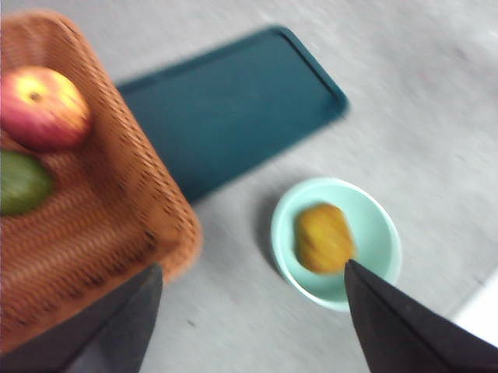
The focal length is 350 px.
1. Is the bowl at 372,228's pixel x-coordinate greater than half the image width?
yes
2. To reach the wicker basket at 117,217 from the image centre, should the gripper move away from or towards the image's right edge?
away from
